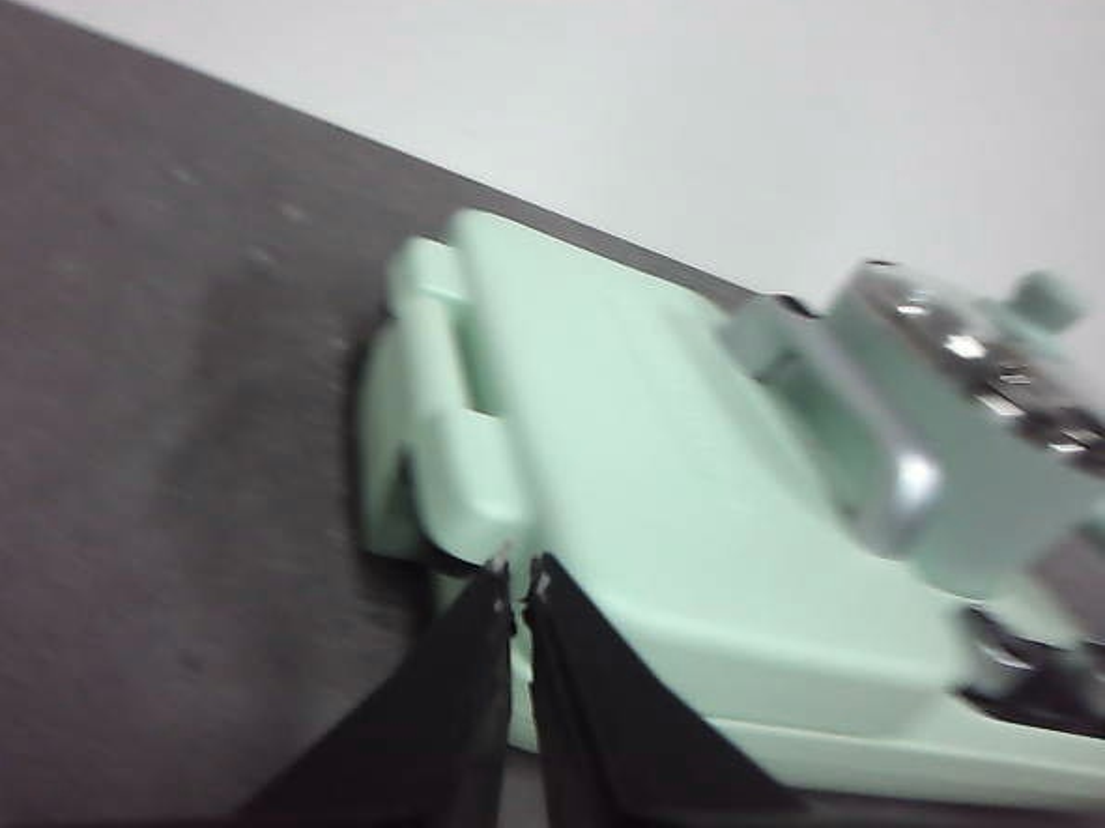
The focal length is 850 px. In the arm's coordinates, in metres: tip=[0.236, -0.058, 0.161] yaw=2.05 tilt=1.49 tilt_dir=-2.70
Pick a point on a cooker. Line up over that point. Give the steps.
Cooker: at (657, 511)
Going straight down, the gripper lands: below the picture
Offset right in the picture ≈ 0.068 m
Offset up in the picture ≈ 0.121 m
Picture right, in the arm's axes = (cos(yaw), sin(yaw)) = (cos(2.05), sin(2.05)) = (-0.461, 0.887)
Picture up, in the arm's axes = (-sin(yaw), cos(yaw)) = (-0.887, -0.461)
Move = offset right × picture right + offset up × picture up = 0.068 × (-0.461, 0.887) + 0.121 × (-0.887, -0.461) = (-0.139, 0.005) m
Target = tip + move = (0.236, -0.058) + (-0.139, 0.005) = (0.097, -0.053) m
Distance to move = √((-0.139)² + 0.005²) = 0.139 m
Lined up before moving (within 0.02 m)? 0.139 ≥ 0.02, so no
